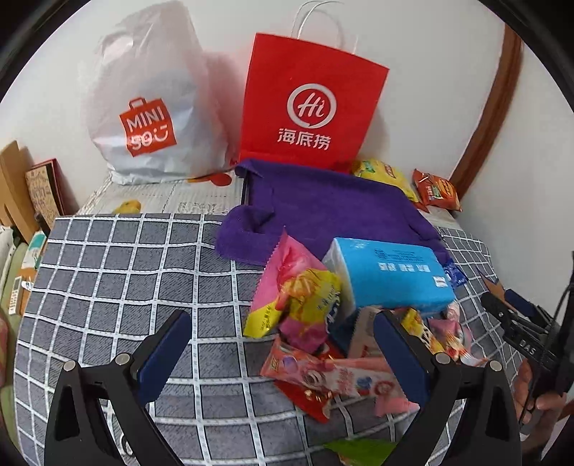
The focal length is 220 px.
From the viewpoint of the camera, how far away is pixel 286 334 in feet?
0.590

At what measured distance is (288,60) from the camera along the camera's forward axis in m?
0.248

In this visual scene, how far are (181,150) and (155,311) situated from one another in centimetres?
25.5

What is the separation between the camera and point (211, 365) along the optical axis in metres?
0.167

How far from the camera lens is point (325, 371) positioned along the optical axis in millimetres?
132

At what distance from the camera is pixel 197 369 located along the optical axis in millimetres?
161

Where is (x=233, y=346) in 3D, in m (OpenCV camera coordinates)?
(-0.045, 0.089, 0.184)

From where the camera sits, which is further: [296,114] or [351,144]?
[351,144]

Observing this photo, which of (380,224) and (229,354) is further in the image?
(380,224)

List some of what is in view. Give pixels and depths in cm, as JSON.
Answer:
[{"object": "purple towel", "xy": [323, 204], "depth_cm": 36.8}, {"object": "red paper bag", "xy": [309, 104], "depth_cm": 31.2}, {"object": "white plastic bag", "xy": [151, 108], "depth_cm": 23.6}, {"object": "grey checked cloth", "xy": [118, 272], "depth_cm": 20.2}, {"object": "blue tissue pack", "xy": [389, 274], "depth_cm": 20.4}]

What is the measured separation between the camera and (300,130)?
348 mm

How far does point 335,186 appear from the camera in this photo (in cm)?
41.0

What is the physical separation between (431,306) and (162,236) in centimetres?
33.3

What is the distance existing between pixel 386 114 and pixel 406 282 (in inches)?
17.25

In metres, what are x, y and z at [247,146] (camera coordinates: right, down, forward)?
(-0.064, -0.183, 0.365)

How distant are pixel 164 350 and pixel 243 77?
1.503 ft

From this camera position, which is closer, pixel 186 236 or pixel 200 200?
pixel 186 236

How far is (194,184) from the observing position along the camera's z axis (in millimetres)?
351
